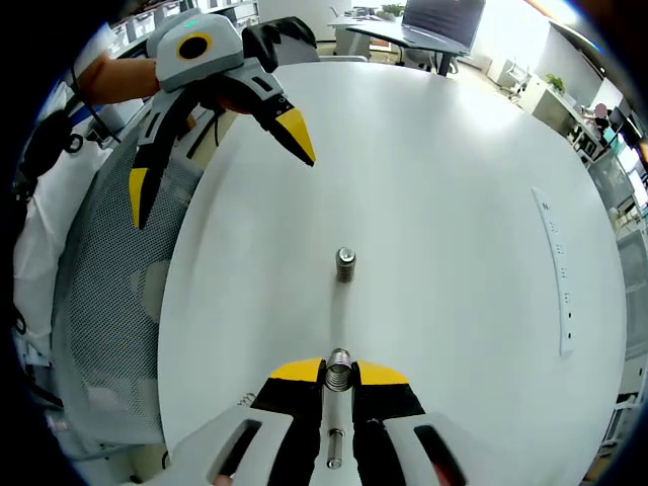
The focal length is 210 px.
Operator: I'd like the distance from the camera to the point at <305, 205>.
Robot: about 9.7 in
Operator: How far is the point at <426, 183> from where the picture was taken?
Robot: about 10.0 in
Operator: Any idea how far the point at <305, 205> is from the point at <317, 277>?
Robot: about 3.5 in
Operator: Which sits closer to the camera, the point at <492, 215> or the point at <280, 329>, in this frame?
Robot: the point at <280, 329>
Operator: Can you tell how far the point at <426, 90> is from the camera?
Robot: about 14.0 in
Operator: Less than 5 in from the camera: is that where the point at <317, 277> is? (yes/no)
Robot: no
